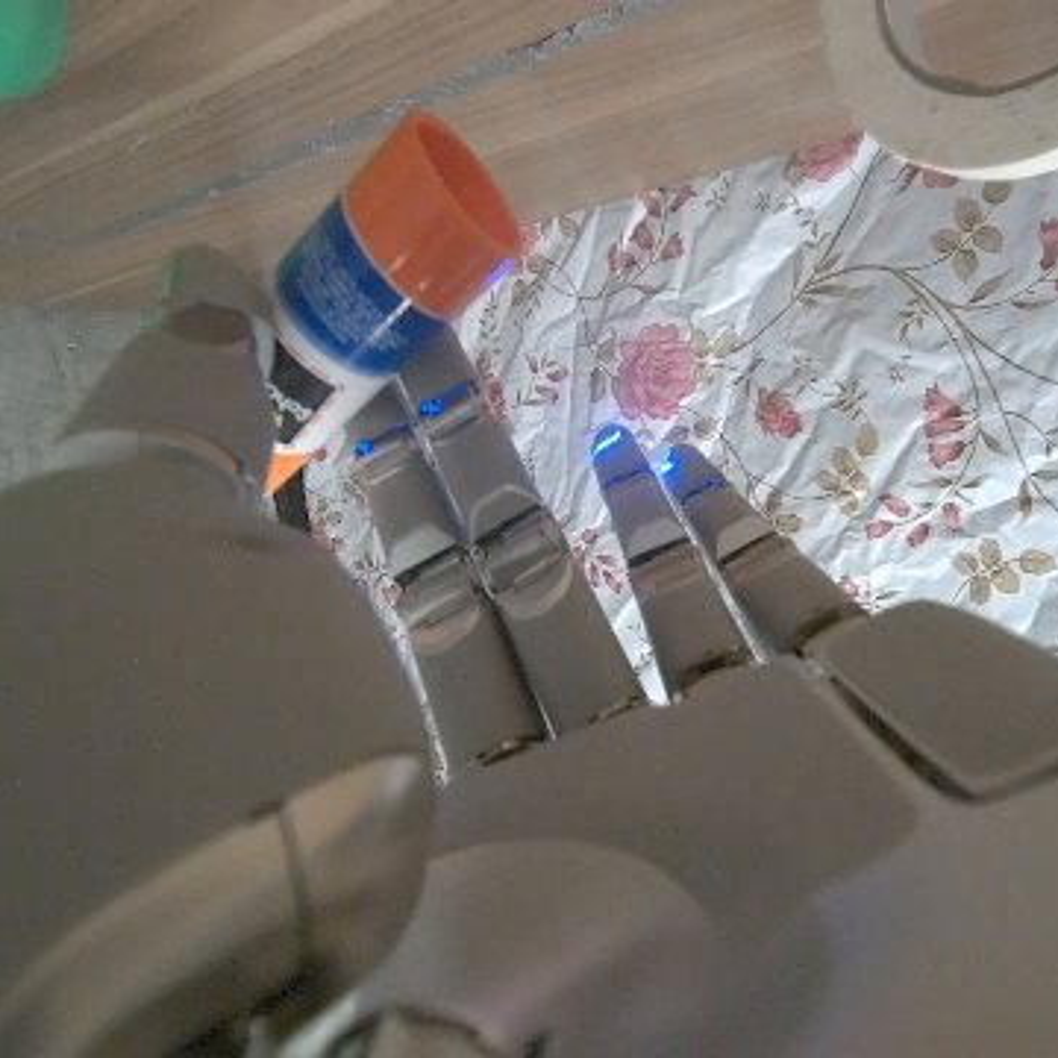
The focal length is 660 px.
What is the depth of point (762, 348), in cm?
55.9
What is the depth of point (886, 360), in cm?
50.7
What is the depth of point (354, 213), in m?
0.11
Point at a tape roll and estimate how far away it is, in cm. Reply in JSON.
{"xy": [991, 133], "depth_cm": 17.9}
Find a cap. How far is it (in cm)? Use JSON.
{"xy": [427, 210], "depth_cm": 10.6}
